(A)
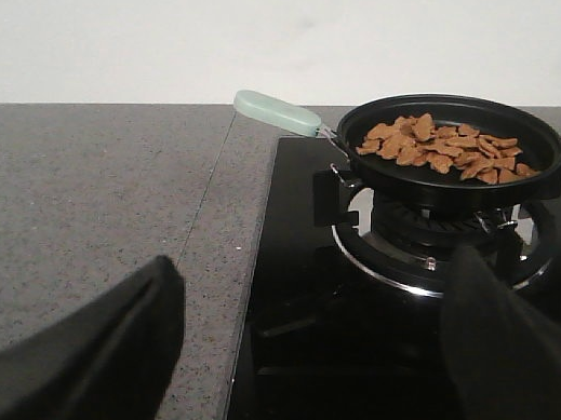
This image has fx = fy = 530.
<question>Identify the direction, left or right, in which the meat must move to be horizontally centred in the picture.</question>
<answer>left</answer>
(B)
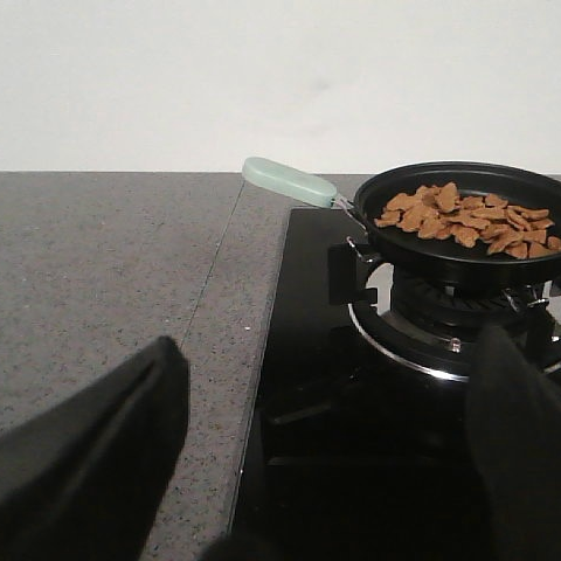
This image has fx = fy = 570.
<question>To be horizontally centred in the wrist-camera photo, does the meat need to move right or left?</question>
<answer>left</answer>
